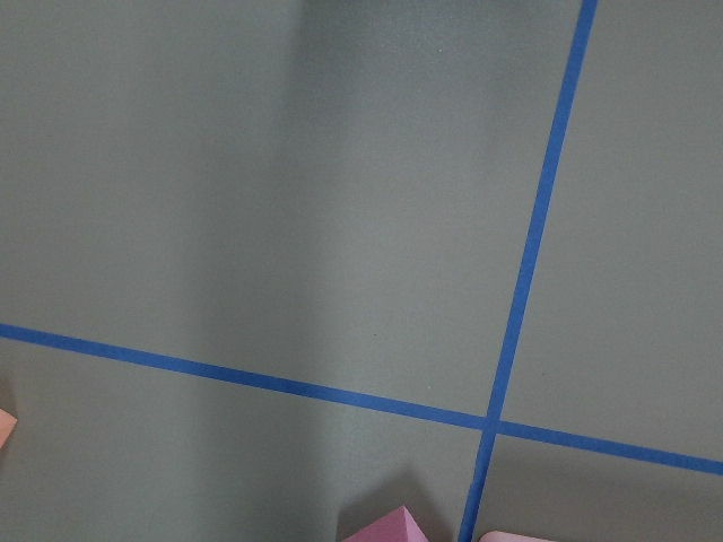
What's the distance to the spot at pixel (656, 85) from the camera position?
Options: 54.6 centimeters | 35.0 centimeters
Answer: 35.0 centimeters
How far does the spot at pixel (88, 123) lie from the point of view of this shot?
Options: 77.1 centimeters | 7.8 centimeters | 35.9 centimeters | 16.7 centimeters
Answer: 35.9 centimeters
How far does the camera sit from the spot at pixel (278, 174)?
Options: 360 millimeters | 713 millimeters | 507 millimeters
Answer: 360 millimeters
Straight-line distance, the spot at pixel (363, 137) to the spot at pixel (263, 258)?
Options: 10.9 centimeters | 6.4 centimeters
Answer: 10.9 centimeters
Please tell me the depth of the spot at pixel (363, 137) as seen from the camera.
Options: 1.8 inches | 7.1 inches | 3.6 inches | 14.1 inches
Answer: 14.1 inches
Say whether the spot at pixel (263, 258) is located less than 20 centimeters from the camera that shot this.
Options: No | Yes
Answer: No
